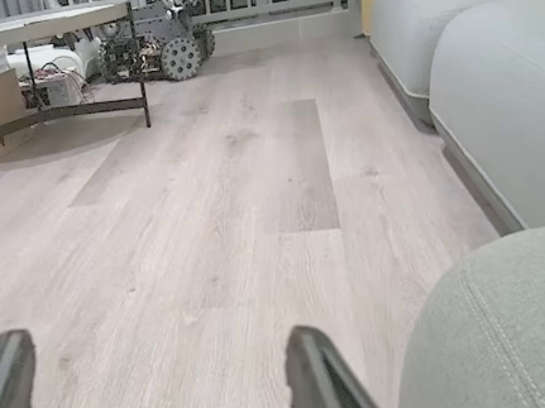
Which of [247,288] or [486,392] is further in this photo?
[247,288]

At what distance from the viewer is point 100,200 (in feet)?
5.825

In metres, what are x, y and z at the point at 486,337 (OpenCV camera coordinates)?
(0.140, 0.091, 0.450)

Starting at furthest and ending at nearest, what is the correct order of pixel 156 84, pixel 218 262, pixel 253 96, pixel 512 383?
pixel 156 84 → pixel 253 96 → pixel 218 262 → pixel 512 383

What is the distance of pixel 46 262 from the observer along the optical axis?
56.56 inches

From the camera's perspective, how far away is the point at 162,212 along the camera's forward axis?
5.391 feet

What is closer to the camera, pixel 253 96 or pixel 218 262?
pixel 218 262

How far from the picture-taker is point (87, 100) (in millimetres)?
3188

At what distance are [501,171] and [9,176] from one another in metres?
1.586

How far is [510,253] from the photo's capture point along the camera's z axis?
0.538 m

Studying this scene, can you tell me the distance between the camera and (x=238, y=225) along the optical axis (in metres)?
1.509

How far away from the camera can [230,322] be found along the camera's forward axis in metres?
1.117

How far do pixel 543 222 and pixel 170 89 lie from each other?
2403mm

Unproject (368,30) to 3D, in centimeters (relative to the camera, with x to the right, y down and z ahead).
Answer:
(40.9, -75.6, 298.2)

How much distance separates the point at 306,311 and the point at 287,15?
3.226 metres

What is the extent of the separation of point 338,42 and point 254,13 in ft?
2.473

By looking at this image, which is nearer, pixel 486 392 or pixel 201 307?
pixel 486 392

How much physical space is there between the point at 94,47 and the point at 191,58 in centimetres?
63.7

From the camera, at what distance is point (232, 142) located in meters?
2.156

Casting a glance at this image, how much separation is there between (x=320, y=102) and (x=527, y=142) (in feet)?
4.779

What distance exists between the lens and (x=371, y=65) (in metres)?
2.962

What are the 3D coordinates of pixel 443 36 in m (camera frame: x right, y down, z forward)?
(0.417, -0.417, 1.729)

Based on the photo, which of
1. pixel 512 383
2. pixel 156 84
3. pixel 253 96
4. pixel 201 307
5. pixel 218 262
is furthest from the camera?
pixel 156 84
